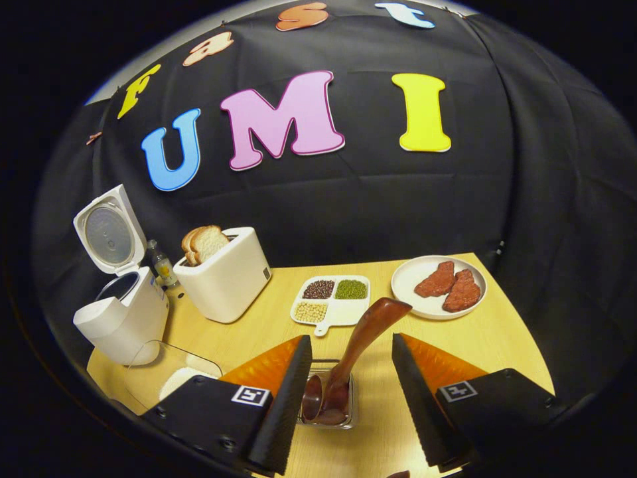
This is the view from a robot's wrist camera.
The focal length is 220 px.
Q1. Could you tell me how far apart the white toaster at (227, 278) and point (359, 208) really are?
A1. around 0.413 meters

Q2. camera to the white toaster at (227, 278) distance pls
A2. around 0.410 meters

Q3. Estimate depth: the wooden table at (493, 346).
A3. around 0.212 meters

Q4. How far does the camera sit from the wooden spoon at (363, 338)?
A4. around 0.161 meters

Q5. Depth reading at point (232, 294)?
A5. around 0.416 meters

